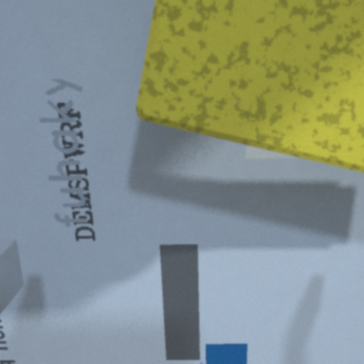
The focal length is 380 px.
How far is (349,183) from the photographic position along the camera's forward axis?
0.127 m

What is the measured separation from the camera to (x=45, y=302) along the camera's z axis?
150 mm

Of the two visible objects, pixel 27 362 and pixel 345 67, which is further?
pixel 27 362

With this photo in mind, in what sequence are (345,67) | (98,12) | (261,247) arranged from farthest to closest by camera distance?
(261,247)
(98,12)
(345,67)

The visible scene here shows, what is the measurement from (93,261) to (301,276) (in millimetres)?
78

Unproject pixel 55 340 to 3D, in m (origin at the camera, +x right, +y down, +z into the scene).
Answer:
(-0.050, 0.064, 0.156)

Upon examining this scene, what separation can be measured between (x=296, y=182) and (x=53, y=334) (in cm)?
11.2

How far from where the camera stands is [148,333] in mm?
152

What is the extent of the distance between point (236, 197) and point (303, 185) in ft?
0.076

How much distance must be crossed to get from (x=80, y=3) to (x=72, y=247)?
0.082 meters

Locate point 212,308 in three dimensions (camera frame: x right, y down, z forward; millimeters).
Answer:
(12, 49, 147)

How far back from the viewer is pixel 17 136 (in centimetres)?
12.8

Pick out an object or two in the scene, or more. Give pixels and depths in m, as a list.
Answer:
- sponge (306, 79): 0.085 m

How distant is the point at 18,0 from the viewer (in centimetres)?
11.4

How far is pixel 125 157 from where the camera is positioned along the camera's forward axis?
5.06 inches

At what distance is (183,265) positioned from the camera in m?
0.141

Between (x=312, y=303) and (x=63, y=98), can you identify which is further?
(x=312, y=303)

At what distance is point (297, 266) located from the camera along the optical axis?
0.139 m
